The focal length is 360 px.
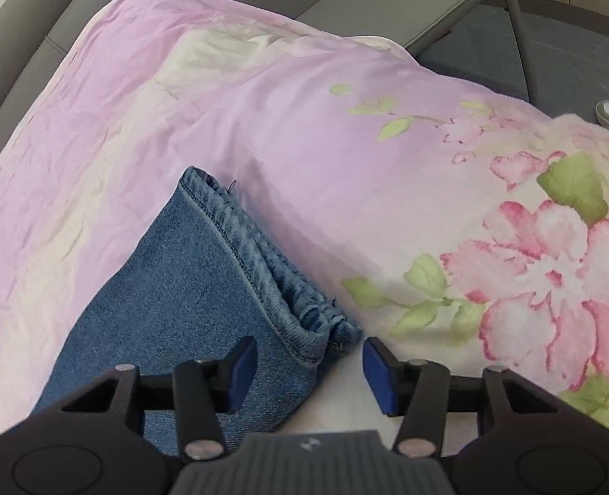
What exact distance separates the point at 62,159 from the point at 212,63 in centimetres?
35.7

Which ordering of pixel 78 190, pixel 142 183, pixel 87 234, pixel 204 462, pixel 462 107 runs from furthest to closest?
pixel 78 190 → pixel 87 234 → pixel 142 183 → pixel 462 107 → pixel 204 462

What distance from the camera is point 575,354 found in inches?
3.59

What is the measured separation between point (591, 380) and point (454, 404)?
2.02 inches

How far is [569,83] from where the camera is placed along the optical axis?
70.7 cm

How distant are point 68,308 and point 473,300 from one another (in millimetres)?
414

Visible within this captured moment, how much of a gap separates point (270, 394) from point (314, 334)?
31 millimetres

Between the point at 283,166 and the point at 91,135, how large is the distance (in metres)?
0.460

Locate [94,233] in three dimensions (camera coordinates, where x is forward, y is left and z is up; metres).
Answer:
(0.358, 0.234, 0.018)

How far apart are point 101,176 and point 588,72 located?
114.0 cm

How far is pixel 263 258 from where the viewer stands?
0.163 metres

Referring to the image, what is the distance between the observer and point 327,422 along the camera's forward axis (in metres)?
0.143

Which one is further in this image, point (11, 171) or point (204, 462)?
point (11, 171)

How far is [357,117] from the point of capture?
0.201m

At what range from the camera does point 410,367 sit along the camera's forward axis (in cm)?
9.3

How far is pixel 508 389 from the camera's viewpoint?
7.6cm

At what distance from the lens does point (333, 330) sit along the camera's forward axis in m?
0.137

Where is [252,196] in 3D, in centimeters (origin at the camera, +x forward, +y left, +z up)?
(21.6, 3.1, 3.1)

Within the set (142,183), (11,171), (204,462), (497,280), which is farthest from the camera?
(11,171)

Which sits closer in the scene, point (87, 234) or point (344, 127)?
point (344, 127)

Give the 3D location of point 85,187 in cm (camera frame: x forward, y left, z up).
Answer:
(45.3, 31.6, 8.9)

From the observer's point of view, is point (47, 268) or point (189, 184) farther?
point (47, 268)

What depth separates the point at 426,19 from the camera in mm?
480
